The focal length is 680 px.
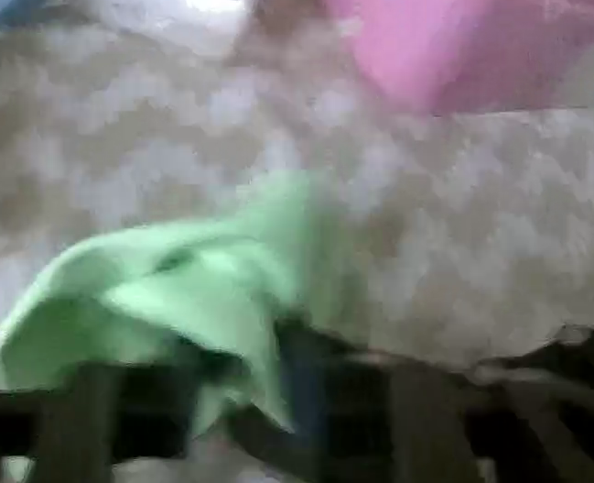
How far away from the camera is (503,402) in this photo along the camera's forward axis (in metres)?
0.093

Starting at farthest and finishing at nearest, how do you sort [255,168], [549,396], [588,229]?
[588,229], [255,168], [549,396]

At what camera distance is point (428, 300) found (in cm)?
20.2

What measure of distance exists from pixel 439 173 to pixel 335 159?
0.137 feet

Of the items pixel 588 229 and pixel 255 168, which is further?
pixel 588 229

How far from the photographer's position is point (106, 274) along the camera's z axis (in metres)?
0.128

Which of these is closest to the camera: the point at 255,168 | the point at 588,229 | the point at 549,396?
the point at 549,396

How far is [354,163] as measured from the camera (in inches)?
8.81

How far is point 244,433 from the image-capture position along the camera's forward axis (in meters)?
0.150

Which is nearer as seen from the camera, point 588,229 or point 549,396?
point 549,396

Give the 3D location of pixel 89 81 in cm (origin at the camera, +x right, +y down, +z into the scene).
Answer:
(-6.5, -4.9, 20.1)

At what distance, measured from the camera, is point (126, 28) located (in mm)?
222

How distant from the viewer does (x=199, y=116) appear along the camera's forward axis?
0.209m

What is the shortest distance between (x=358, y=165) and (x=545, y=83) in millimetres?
110

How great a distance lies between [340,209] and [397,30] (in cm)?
8.0

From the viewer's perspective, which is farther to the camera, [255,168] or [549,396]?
[255,168]

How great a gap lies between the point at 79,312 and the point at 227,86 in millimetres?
116

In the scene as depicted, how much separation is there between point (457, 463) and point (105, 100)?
16.1cm

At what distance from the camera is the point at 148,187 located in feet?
0.609

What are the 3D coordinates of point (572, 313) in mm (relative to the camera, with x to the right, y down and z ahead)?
(95, 26, 222)

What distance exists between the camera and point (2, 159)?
0.564ft

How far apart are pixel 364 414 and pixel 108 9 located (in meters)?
0.175

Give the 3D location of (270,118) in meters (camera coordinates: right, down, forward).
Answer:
(-0.009, -0.040, 0.220)
